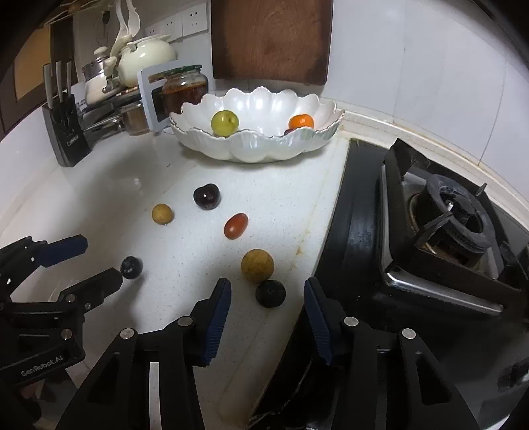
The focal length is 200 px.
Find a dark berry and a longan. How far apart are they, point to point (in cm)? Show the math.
Dark berry: pixel (270, 293), depth ≈ 14.2 cm
Longan: pixel (257, 265), depth ≈ 15.0 cm
Gap in the image plane ≈ 2.2 cm
Depth gap = 15.0 - 14.2 = 0.8 cm
Total distance = √(gap in the image plane² + depth gap²) = √(2.2² + 0.8²) = 2.3 cm
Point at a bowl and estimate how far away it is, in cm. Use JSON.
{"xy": [258, 146], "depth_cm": 21.5}
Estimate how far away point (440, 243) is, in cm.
15.8
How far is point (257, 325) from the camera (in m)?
0.138
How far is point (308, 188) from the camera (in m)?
0.242
